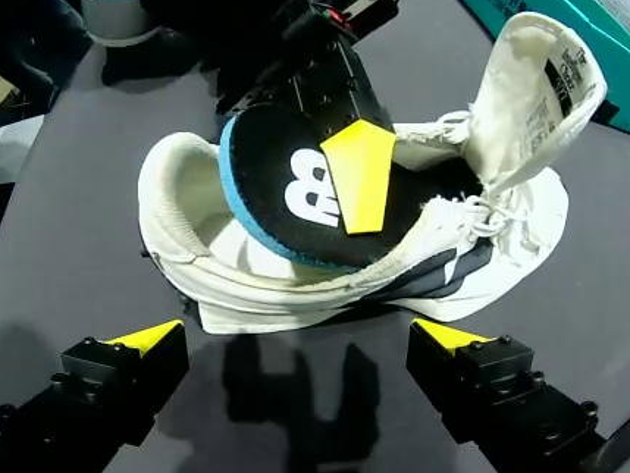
depth at the surface at x=168, y=178: 10 centimetres
distance between the surface at x=364, y=224 and the surface at x=461, y=90: 28 centimetres
the surface at x=536, y=91 range from camera: 10 centimetres
line length the surface at x=168, y=178 to the surface at x=536, y=91: 16 centimetres
the surface at x=467, y=130 to the surface at x=77, y=319 dist: 28 centimetres
